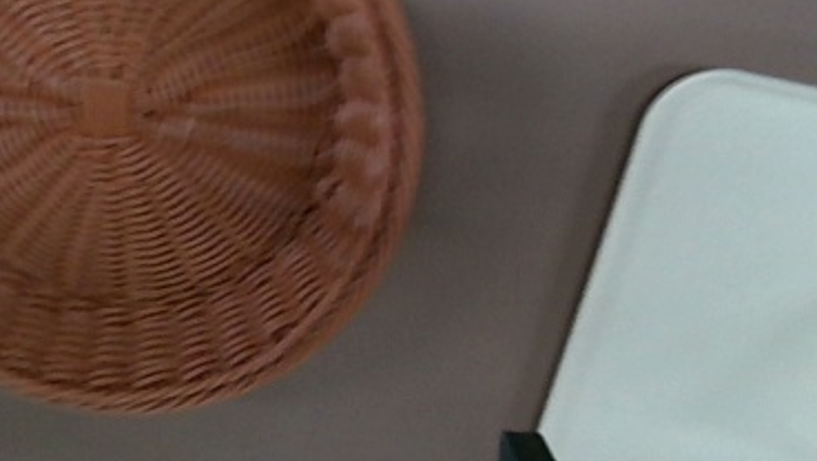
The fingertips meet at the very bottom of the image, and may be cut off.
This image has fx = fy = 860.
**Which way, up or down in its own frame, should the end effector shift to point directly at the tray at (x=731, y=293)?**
Down.

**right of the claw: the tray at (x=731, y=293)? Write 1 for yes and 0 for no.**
1

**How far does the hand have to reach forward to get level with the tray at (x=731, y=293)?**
267 millimetres.

